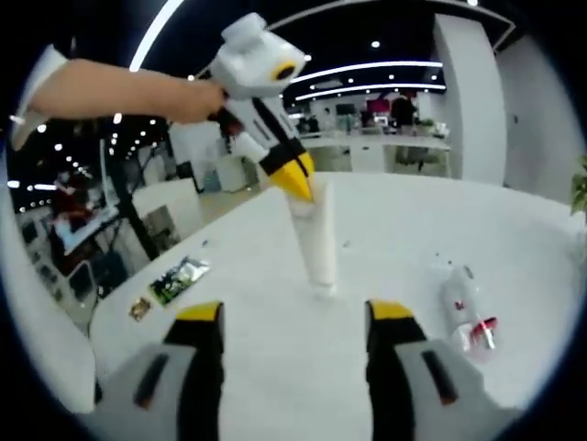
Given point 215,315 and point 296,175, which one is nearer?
point 215,315

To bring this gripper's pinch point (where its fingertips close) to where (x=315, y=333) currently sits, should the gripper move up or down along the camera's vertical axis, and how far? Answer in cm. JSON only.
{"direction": "down", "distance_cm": 10.2}

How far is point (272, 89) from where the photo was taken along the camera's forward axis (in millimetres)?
166

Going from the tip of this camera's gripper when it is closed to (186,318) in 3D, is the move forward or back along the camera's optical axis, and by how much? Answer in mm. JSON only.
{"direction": "back", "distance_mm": 47}

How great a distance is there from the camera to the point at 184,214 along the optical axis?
1811 millimetres

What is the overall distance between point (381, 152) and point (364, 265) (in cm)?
195.4

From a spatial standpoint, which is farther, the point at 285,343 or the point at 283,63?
the point at 285,343

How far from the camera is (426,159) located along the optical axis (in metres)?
2.449

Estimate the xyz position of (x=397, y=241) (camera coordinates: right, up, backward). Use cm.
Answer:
(22.1, -4.9, -36.7)

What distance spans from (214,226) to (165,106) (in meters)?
0.522

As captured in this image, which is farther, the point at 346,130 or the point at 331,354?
the point at 346,130

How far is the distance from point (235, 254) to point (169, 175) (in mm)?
5277

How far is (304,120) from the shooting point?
5.097 meters

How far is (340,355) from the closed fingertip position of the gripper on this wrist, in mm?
138

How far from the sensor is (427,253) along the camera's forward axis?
30.9 centimetres

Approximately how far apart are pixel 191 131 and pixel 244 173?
1.823 meters

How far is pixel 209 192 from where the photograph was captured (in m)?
4.189

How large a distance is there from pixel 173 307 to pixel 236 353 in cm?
18.2

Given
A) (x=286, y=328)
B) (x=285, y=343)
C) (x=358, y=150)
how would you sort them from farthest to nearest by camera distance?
(x=358, y=150), (x=286, y=328), (x=285, y=343)

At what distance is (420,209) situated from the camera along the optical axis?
0.464 m

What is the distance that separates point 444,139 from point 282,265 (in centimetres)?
499.9

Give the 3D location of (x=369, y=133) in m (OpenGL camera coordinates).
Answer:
(1.284, 1.449, -2.897)

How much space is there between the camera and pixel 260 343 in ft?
0.735

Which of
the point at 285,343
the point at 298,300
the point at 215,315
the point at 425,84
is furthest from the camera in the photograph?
the point at 425,84

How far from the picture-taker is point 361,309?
0.810 ft

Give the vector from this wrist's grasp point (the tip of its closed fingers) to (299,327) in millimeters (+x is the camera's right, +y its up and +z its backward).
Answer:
(-4, -100, -114)

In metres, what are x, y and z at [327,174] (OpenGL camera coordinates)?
(0.169, 0.222, -0.941)
